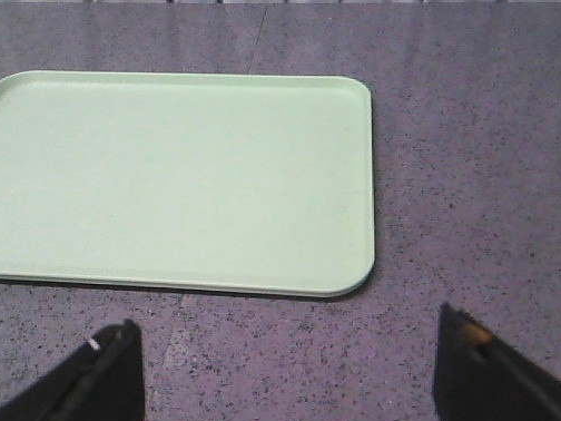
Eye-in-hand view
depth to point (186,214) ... 16.6 inches
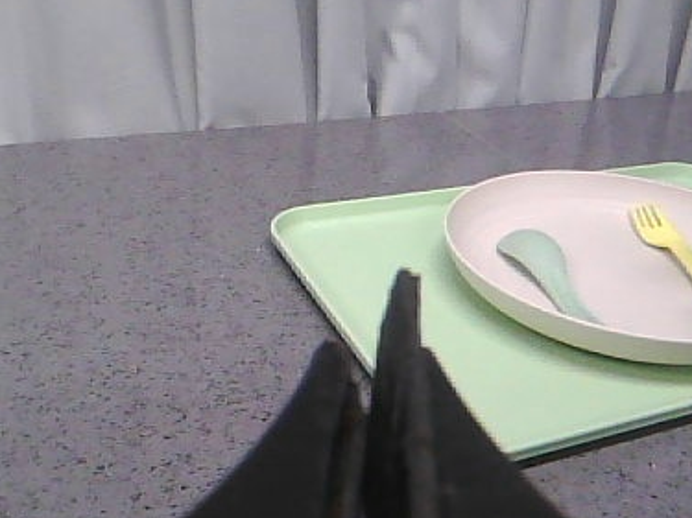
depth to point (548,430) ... 16.8 inches
